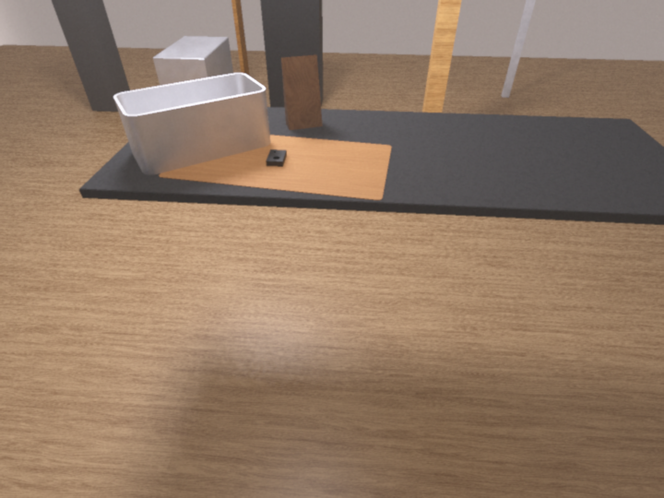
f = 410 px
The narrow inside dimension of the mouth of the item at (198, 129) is 171mm.
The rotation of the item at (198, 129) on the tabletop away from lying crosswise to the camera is 32°.
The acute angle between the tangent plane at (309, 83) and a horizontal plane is 76°.
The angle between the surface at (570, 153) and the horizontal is 0°.
